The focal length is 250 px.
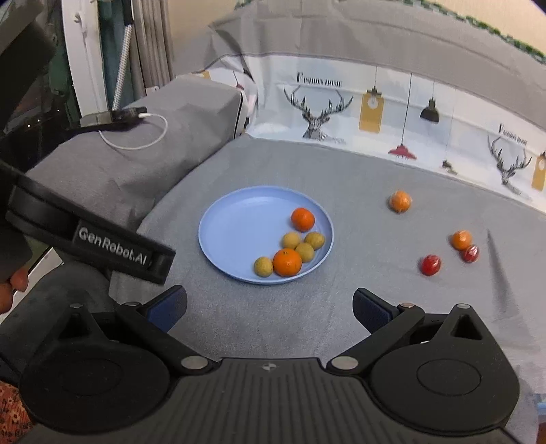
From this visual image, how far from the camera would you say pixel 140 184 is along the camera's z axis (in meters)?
0.36

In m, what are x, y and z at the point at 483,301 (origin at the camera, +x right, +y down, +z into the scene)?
(0.329, 0.112, 0.281)

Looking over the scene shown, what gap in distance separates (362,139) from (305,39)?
1.069 ft

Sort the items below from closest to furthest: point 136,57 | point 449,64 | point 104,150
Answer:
point 104,150 < point 449,64 < point 136,57

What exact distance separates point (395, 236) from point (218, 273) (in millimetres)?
288

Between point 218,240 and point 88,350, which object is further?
point 218,240

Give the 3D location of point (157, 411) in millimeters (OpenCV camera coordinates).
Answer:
(-23, 37, 38)

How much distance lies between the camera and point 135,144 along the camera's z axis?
13.68 inches

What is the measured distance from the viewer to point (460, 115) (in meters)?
0.51

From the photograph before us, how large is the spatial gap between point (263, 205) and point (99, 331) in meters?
0.38

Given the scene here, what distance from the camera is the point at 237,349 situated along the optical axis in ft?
0.88

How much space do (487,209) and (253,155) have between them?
0.58 metres

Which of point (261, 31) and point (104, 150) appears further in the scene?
point (261, 31)

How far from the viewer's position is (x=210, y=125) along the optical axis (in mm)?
503

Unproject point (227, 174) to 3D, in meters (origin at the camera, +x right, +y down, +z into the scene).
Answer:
(-0.090, -0.112, 0.517)

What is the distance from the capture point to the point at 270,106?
68.2 centimetres

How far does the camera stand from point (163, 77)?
86.8 centimetres

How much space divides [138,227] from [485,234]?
2.119 feet

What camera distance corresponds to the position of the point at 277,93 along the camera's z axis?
0.66 m

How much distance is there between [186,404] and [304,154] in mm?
590

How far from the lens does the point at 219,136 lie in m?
0.55

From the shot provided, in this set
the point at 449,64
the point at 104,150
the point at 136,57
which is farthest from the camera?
the point at 136,57

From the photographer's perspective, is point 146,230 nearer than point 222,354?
No
